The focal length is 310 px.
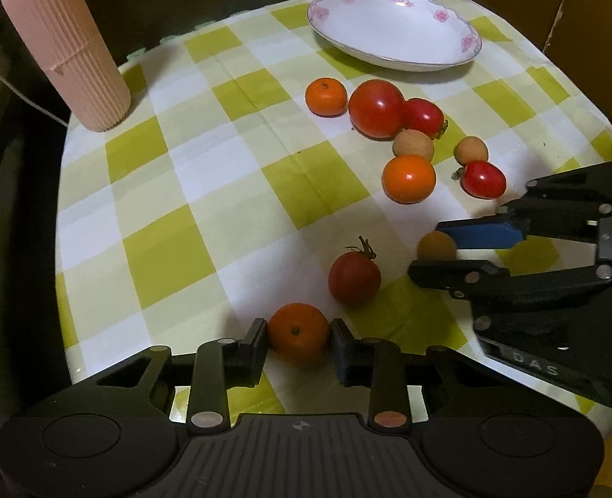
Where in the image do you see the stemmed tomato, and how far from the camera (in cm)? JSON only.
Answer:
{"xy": [354, 277], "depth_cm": 15.9}

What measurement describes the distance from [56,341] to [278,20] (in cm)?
38.7

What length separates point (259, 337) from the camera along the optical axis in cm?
12.7

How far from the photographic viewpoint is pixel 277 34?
28.1cm

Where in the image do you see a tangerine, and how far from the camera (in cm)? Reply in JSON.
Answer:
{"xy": [298, 337], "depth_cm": 14.0}

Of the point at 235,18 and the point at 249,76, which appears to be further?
the point at 235,18

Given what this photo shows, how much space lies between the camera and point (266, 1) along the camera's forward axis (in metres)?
0.306

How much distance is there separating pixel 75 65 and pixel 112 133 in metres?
0.082

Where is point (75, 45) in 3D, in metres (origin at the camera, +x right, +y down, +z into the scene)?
(-0.174, -0.157, 0.147)

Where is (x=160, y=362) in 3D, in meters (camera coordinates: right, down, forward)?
(-0.045, 0.035, 0.084)

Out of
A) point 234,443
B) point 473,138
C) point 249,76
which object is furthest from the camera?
point 249,76

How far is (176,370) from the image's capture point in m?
0.090

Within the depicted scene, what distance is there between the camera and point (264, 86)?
0.810 ft

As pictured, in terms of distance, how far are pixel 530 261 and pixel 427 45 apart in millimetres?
242

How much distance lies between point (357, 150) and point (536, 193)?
0.422 feet

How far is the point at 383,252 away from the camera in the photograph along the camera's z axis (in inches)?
7.32

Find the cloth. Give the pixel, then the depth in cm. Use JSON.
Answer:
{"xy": [202, 183], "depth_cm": 20.8}

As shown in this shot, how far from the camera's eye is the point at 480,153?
194 millimetres

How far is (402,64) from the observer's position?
0.706 feet

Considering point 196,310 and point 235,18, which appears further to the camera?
point 235,18
